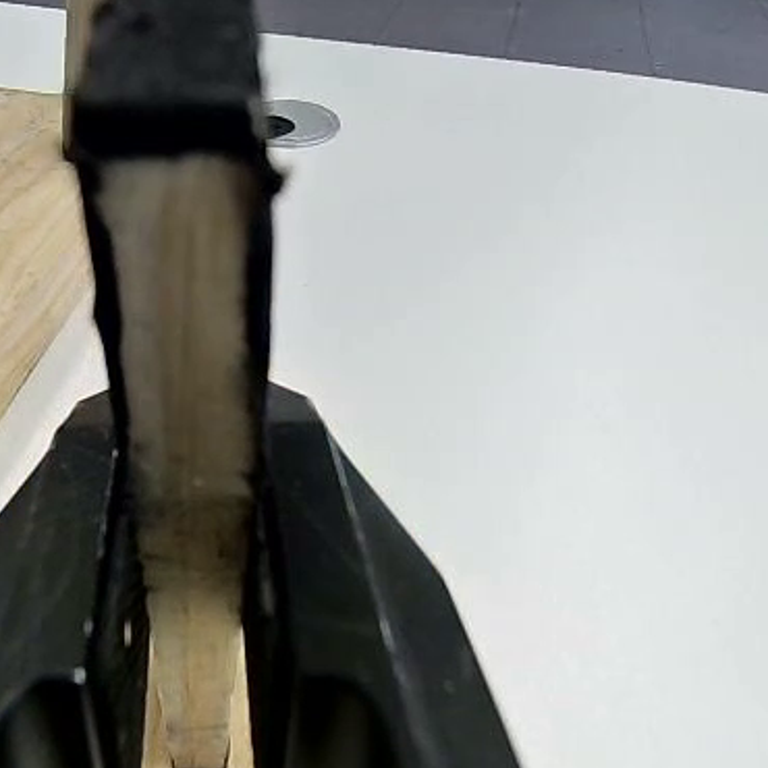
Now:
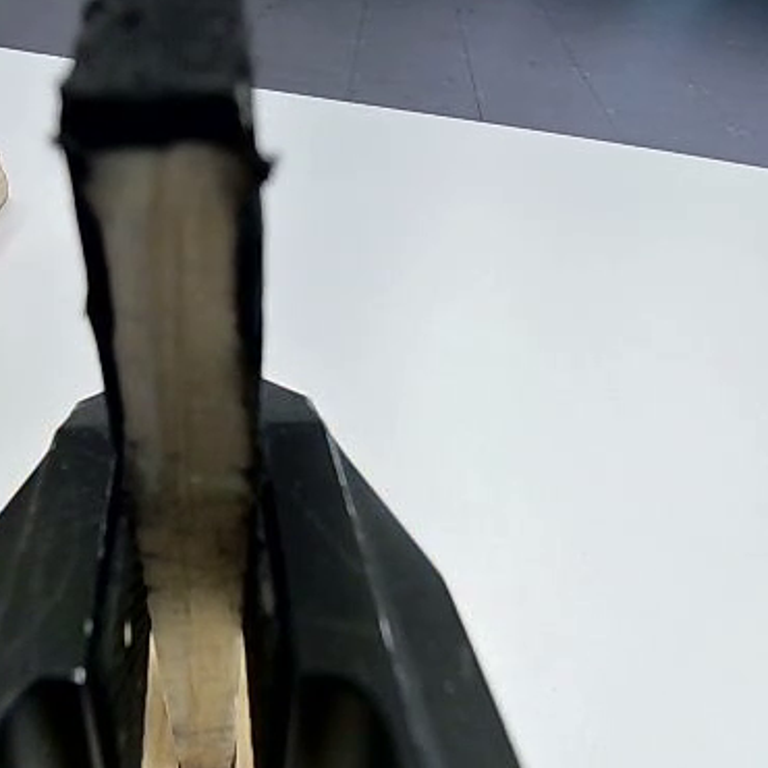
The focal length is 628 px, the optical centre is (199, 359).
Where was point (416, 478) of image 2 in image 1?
[547, 393]
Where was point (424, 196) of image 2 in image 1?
[576, 147]
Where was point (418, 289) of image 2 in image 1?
[563, 232]
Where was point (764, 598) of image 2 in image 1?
out of view
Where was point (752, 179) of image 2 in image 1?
out of view
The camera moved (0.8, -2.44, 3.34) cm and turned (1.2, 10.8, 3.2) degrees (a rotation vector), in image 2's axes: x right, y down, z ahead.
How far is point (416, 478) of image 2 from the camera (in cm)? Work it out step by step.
In image 1: (547, 393)
Lens distortion: small
Without the rotation = (547, 393) rotated by (-1.2, -10.8, -3.2) degrees = (407, 388)
Disparity in y = 388 − 478 = -90 px
Pixels from centre = 388 − 359 = 29 px
Depth = (focal length × move down − pixels from centre × move ahead) ÷ disparity = (628 × (-2.44) − 29 × 3.34) ÷ (-90) = (-1532.32 − 96.86) ÷ (-90) = -1629.18 ÷ (-90) = 18.1 cm
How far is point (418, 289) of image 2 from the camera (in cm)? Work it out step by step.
In image 1: (563, 232)
Lens distortion: small
Without the rotation = (563, 232) rotated by (-1.2, -10.8, -3.2) degrees = (411, 240)
Disparity in y = 240 − 289 = -49 px
Pixels from centre = 240 − 359 = -119 px
Depth = (focal length × move down − pixels from centre × move ahead) ÷ disparity = (628 × (-2.44) − (-119) × 3.34) ÷ (-49) = (-1532.32 − (-397.46)) ÷ (-49) = -1134.86 ÷ (-49) = 23.2 cm
